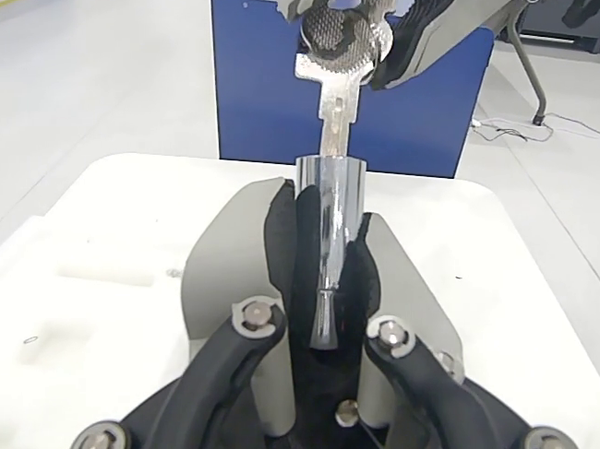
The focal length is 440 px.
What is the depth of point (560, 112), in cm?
275.1
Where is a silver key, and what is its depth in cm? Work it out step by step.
Position in the image: (349, 41)
Edges: (296, 62), (370, 75)
Apparent span = sqrt((370 - 296)**2 + (75 - 62)**2) = 75 px
Real span ~ 2.1 cm
Depth = focal length * real span / apparent span = 440 * 2.1 / 75 = 12.3 cm
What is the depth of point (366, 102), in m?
0.673
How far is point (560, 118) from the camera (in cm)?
265.1
